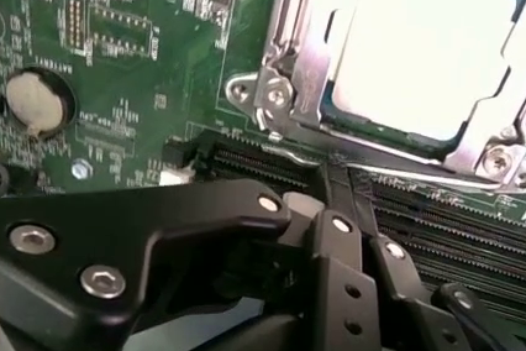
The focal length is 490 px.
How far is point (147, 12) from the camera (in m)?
0.146
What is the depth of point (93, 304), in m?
0.068
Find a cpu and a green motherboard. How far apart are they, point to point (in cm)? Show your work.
Cpu: at (426, 33), depth ≈ 13.0 cm
Green motherboard: at (94, 30), depth ≈ 15.1 cm
Gap in the image plane ≈ 9.8 cm
Depth gap = 15.1 - 13.0 = 2.1 cm
Straight-line distance = √(gap in the image plane² + depth gap²) = √(9.8² + 2.1²) = 10.0 cm
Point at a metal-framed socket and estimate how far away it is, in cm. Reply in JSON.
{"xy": [279, 92], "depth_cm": 14.7}
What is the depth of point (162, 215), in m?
0.090
